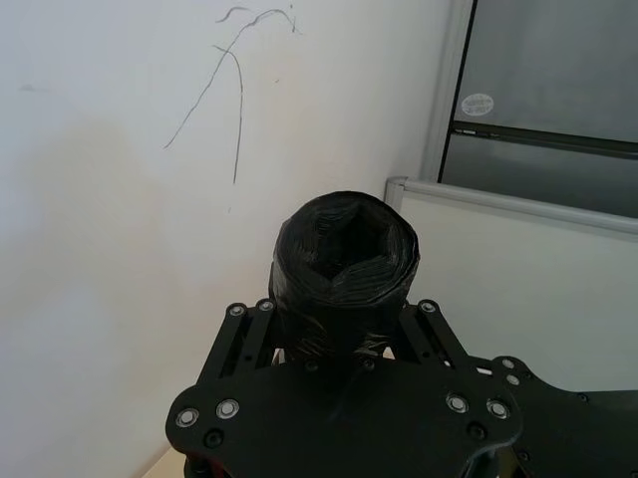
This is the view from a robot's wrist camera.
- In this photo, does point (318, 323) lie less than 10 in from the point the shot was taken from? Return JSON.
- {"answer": true}
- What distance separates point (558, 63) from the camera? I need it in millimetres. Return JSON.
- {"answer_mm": 885}
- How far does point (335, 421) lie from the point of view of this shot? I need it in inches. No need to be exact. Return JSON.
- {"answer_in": 4}
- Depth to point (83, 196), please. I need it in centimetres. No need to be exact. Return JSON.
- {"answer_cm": 22}
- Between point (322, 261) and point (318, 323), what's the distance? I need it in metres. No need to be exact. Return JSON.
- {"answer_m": 0.02}
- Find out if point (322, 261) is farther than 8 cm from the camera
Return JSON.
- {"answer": true}
